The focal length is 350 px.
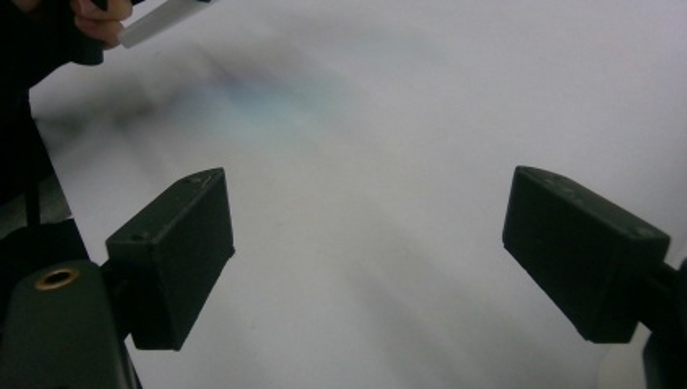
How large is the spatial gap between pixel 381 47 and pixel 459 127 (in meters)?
0.12

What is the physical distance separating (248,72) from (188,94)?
0.06 m

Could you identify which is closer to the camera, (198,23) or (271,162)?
(271,162)

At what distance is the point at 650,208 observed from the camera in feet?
0.57

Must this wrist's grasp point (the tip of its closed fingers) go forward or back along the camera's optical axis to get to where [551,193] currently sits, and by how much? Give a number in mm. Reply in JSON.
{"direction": "back", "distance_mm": 32}

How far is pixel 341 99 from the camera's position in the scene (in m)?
0.27

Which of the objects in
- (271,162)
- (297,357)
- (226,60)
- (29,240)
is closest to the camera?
(297,357)

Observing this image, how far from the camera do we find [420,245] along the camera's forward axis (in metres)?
0.19

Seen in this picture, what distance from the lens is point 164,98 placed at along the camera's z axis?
31.9 cm

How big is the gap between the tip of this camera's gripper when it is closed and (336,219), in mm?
95

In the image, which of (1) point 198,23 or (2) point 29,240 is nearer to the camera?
(2) point 29,240

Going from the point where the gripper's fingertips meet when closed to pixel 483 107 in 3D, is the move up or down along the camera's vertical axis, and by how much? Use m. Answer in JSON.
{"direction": "up", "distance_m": 0.065}

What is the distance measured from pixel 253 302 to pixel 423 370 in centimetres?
9.1

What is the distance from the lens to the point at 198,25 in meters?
0.39

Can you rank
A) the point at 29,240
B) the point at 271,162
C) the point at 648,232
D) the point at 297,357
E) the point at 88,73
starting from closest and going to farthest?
the point at 648,232 → the point at 297,357 → the point at 271,162 → the point at 29,240 → the point at 88,73

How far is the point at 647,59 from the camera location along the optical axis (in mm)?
236

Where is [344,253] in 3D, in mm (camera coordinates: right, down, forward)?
(1, 32, 192)

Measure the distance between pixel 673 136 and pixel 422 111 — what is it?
14.1 centimetres

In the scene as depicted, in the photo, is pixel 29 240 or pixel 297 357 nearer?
pixel 297 357

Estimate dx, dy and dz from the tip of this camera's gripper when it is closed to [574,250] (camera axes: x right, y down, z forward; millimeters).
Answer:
(40, 5, -39)

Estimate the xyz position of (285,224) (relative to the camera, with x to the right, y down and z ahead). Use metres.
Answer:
(-0.034, 0.018, 0.211)

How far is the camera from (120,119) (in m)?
0.31

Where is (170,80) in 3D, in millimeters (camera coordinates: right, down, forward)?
(-164, -109, 334)

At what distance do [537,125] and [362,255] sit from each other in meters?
0.14

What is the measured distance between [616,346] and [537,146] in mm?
113

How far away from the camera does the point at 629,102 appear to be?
216 mm

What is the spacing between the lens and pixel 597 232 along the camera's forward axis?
68mm
